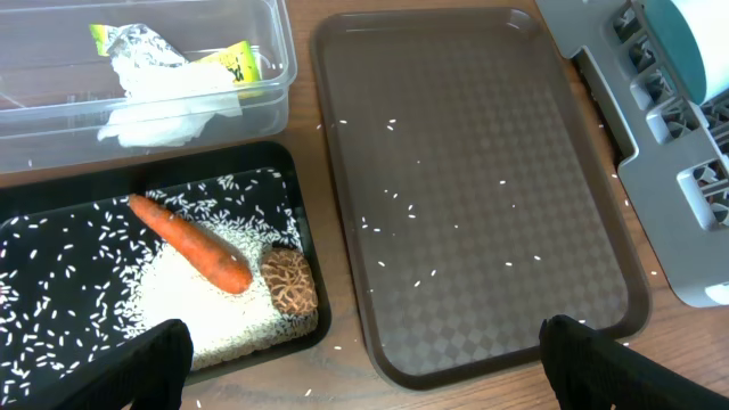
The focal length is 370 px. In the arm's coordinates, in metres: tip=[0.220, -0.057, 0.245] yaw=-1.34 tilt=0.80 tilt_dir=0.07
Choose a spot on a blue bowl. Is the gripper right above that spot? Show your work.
Blue bowl: pixel (695, 57)
Spot straight below the gripper: (320, 333)
Offset right in the image ≈ 0.305 m
Offset up in the image ≈ 0.227 m
Image right, in the arm's axes = (cos(yaw), sin(yaw)) = (cos(-1.34), sin(-1.34)) = (0.229, -0.973)
Image up, in the arm's axes = (-sin(yaw), cos(yaw)) = (0.973, 0.229)
Move = offset right × image right + offset up × image up = 0.305 × (0.229, -0.973) + 0.227 × (0.973, 0.229) = (0.291, -0.245) m
Target = tip + move = (0.220, -0.057) + (0.291, -0.245) = (0.511, -0.302) m
Distance to move = √(0.291² + (-0.245)²) = 0.380 m
Lined up (within 0.02 m)? 0.380 ≥ 0.02, so no
